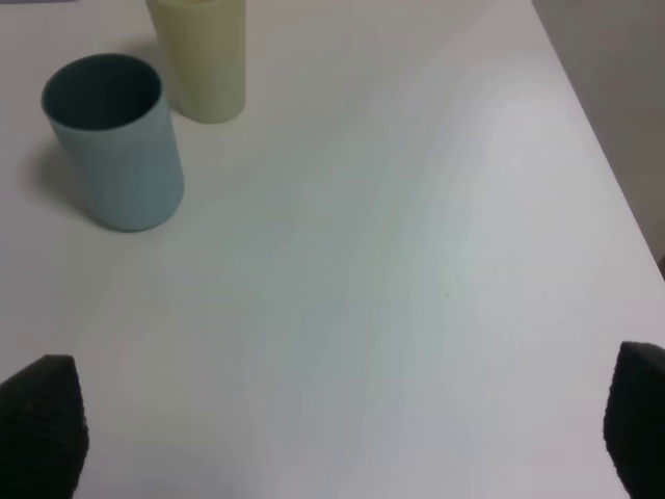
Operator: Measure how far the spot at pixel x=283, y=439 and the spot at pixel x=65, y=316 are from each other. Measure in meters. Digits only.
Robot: 0.16
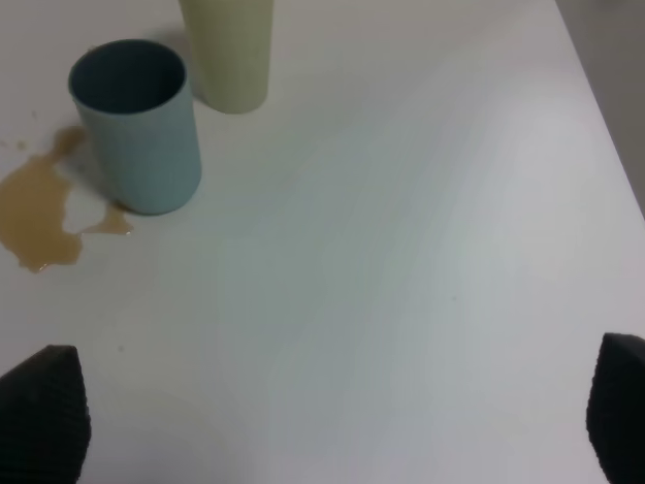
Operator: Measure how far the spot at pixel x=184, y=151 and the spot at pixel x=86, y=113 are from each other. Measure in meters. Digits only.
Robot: 0.07
